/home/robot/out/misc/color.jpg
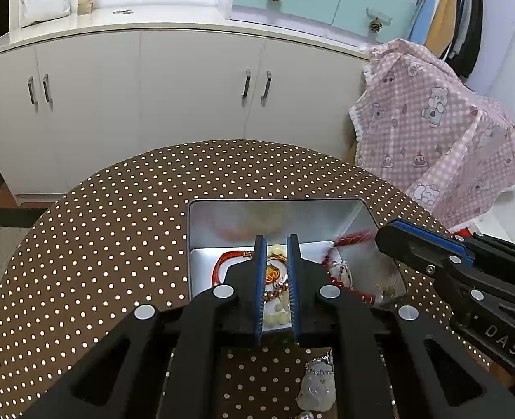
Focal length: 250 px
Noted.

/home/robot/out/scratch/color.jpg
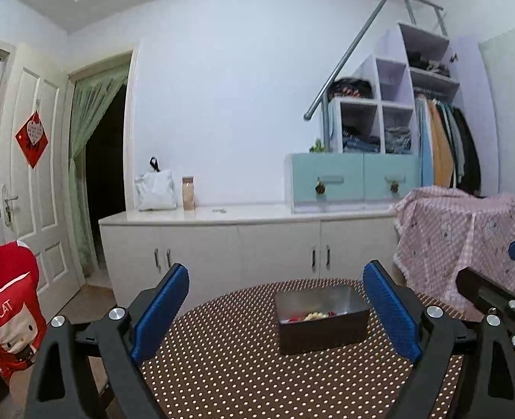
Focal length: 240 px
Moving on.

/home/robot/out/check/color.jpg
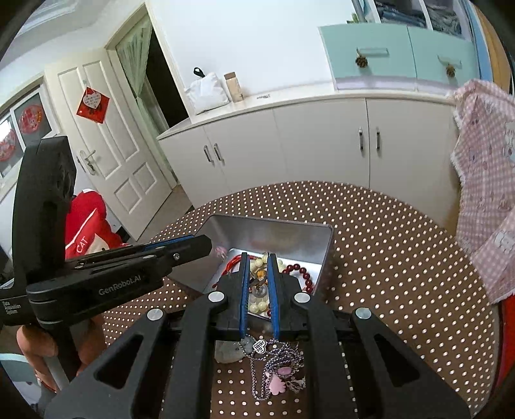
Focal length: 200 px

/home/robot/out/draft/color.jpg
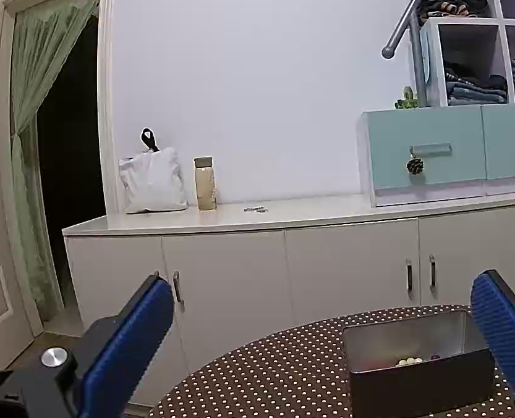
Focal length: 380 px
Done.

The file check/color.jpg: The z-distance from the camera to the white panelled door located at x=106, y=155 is 1373 millimetres.
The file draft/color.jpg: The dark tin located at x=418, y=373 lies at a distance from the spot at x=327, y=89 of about 1251 millimetres.
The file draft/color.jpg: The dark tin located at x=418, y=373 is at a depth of 303 millimetres.
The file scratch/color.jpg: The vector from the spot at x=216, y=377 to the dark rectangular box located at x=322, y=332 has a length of 168 millimetres.
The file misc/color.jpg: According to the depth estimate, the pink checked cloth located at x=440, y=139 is 592 millimetres from the camera.
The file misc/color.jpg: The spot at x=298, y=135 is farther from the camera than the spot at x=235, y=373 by 794 millimetres.
